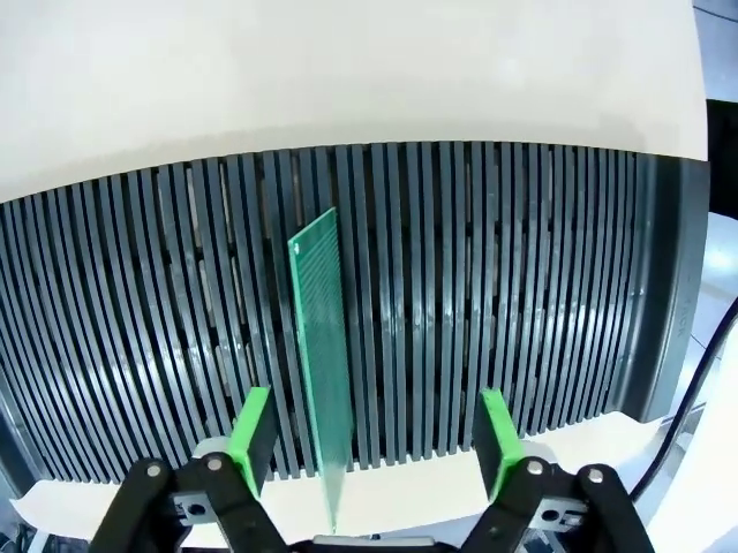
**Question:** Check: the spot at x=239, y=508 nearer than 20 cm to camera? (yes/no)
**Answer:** Yes

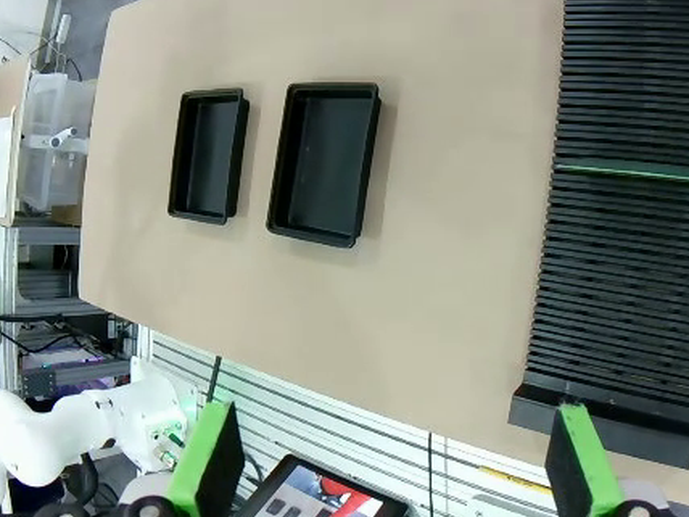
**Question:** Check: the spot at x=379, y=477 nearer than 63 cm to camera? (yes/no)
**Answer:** No

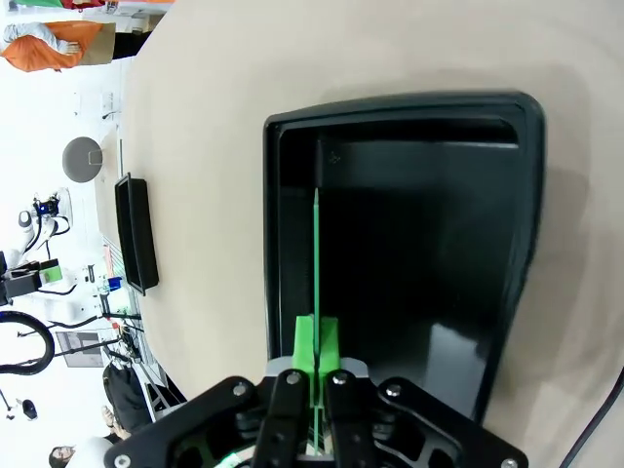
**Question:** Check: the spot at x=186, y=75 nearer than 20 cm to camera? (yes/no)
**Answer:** No

